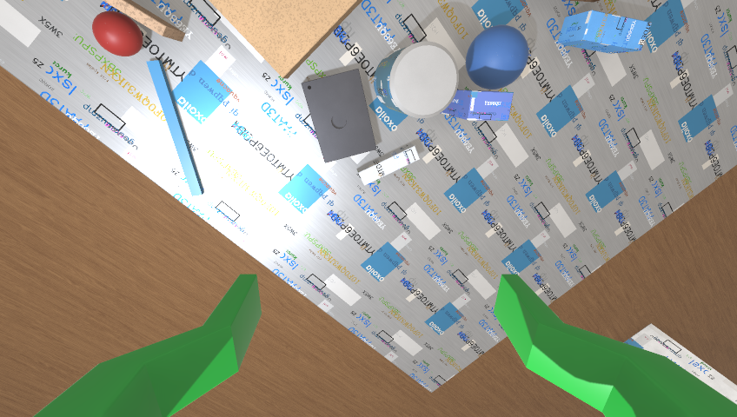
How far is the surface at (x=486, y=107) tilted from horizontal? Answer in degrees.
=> 0
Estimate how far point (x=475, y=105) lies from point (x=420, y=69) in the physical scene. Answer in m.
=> 0.070
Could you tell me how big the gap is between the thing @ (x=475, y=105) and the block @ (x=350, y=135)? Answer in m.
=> 0.090
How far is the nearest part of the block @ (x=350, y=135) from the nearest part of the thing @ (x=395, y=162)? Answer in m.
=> 0.018
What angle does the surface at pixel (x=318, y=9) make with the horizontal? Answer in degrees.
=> 0
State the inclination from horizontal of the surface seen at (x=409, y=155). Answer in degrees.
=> 1
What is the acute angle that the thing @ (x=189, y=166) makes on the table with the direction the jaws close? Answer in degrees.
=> 83
